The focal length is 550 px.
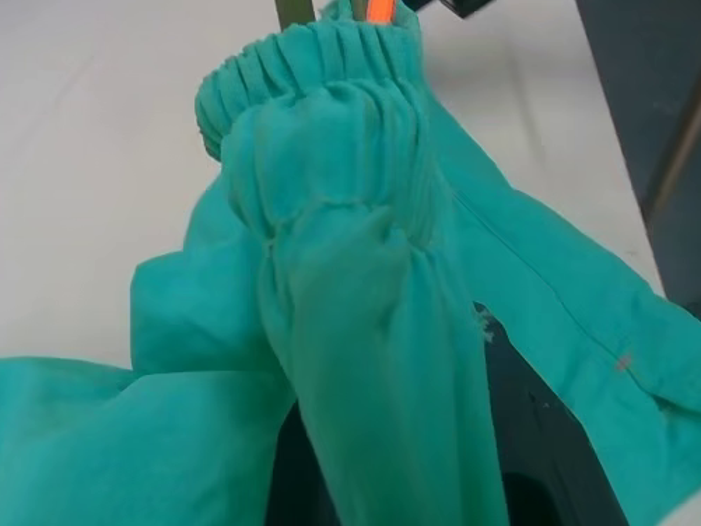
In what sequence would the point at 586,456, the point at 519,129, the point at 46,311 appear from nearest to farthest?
the point at 586,456
the point at 46,311
the point at 519,129

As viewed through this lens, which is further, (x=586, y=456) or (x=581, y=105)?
(x=581, y=105)

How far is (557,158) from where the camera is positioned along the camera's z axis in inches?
12.62

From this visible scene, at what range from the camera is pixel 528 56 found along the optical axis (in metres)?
0.388

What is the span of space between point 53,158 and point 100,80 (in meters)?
0.094

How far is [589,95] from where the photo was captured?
14.02 inches

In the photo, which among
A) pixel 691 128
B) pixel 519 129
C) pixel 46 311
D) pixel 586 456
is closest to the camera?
pixel 586 456

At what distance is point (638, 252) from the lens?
268 mm

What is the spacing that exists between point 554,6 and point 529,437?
0.451m

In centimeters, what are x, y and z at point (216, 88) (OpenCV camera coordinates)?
(-1.9, -2.4, 7.7)

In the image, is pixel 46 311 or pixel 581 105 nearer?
pixel 46 311

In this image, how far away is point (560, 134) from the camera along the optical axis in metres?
0.333

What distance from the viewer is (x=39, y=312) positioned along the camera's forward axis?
0.897 ft

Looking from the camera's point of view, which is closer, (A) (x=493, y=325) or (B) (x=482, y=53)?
(A) (x=493, y=325)

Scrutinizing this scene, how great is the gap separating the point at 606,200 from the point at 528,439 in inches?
10.55

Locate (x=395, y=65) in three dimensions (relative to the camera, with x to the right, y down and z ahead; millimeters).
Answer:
(6, -27, 76)

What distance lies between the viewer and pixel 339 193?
6.6cm

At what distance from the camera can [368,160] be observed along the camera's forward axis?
67mm

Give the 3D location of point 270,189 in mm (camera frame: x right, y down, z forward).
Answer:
(-9, -9, 65)

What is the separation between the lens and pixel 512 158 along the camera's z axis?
32.2 centimetres

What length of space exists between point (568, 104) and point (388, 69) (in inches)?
12.50

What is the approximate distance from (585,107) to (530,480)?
1.117 feet
